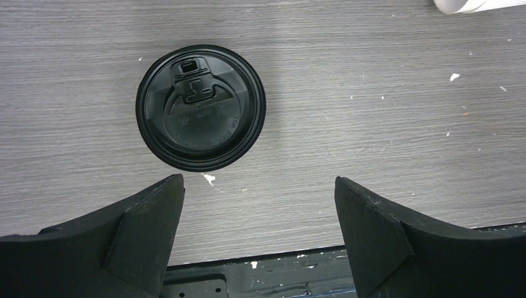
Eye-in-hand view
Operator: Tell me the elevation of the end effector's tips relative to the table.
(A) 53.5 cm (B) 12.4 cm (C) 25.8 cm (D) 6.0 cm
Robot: B
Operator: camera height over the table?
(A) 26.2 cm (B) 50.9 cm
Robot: A
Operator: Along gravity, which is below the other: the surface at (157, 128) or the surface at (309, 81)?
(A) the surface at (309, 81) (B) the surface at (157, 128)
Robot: A
